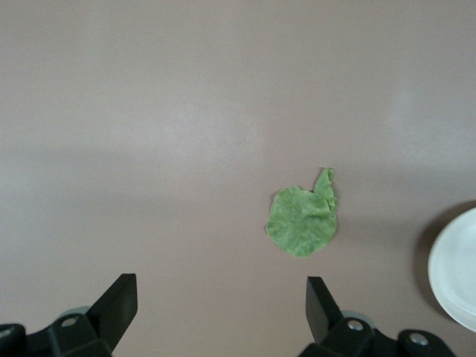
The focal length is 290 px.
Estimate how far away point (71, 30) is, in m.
0.51
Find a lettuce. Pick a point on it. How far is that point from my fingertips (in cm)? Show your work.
Where the fingertips would meet: pixel (222, 290), depth ≈ 16.4 cm
Lettuce: pixel (303, 223), depth ≈ 46.4 cm
Forward = object depth - fingertip depth = 46.4 - 16.4 = 30.0 cm
Right of the fingertips ≈ 11.3 cm
Down from the fingertips ≈ 0.5 cm
Straight-line distance = √(forward² + right² + down²) = √(30.0² + 11.3² + 0.5²) = 32.1 cm
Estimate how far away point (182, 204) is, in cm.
50.4
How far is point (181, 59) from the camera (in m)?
0.48
